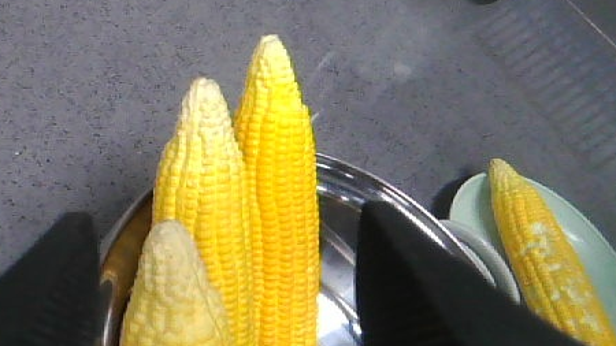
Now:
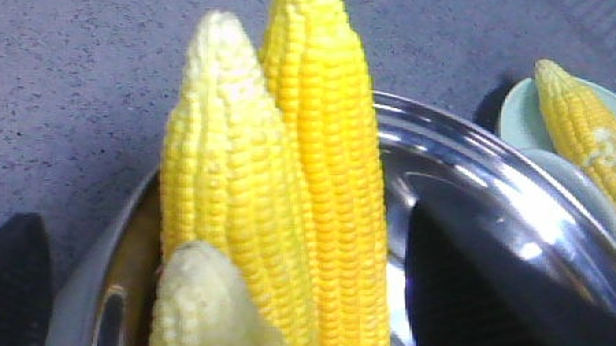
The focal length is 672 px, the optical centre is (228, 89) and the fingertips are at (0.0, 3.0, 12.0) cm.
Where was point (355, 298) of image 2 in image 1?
[289, 308]
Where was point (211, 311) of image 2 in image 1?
[174, 262]
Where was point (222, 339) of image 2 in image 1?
[179, 282]
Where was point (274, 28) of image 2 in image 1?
[247, 95]
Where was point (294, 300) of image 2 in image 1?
[239, 292]
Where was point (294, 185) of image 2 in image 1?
[247, 208]
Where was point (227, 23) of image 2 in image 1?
[210, 87]
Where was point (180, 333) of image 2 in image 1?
[153, 274]
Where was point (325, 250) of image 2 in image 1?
[268, 265]
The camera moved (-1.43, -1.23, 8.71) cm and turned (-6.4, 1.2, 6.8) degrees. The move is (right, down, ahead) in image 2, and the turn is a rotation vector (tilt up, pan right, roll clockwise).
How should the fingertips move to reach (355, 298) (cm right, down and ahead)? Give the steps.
Same point in image 1: (289, 308)
Lens distortion: small
Without the rotation = (289, 308) rotated by (6.4, -1.2, -6.8) degrees = (294, 220)
Disparity in y = 220 - 298 = -78 px
Pixels from centre = 220 - 89 = 131 px
Depth = (focal length × move down - pixels from centre × move ahead) / disparity = (672 × (-1.23) - 131 × 8.71) / (-78) = (-826.56 - 1141.01) / (-78) = -1967.57 / (-78) = 25.2 cm
Right of the camera = (x - centre x) × depth / focal length = (355 - 228) × 25.2 / 672 = 4.8 cm
Down from the camera = (y - centre y) × depth / focal length = (298 - 89) × 25.2 / 672 = 7.8 cm
From the fingertips = (right, down, depth) - fingertips = (4.8, 7.8, 25.2) - (0.0, 3.0, 12.0) = (4.8, 4.8, 13.2) cm
Is that point where the fingertips would close? no
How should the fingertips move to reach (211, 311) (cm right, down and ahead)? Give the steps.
Same point in image 1: (174, 262)
Lens distortion: small
Without the rotation = (174, 262) rotated by (6.4, -1.2, -6.8) degrees = (177, 190)
Disparity in y = 190 - 311 = -121 px
Pixels from centre = 190 - 89 = 101 px
Depth = (focal length × move down - pixels from centre × move ahead) / disparity = (672 × (-1.23) - 101 × 8.71) / (-121) = (-826.56 - 879.71) / (-121) = -1706.27 / (-121) = 14.1 cm
Right of the camera = (x - centre x) × depth / focal length = (211 - 228) × 14.1 / 672 = -0.4 cm
Down from the camera = (y - centre y) × depth / focal length = (311 - 89) × 14.1 / 672 = 4.7 cm
From the fingertips = (right, down, depth) - fingertips = (-0.4, 4.7, 14.1) - (0.0, 3.0, 12.0) = (-0.4, 1.7, 2.1) cm
Is that point where the fingertips would close? no
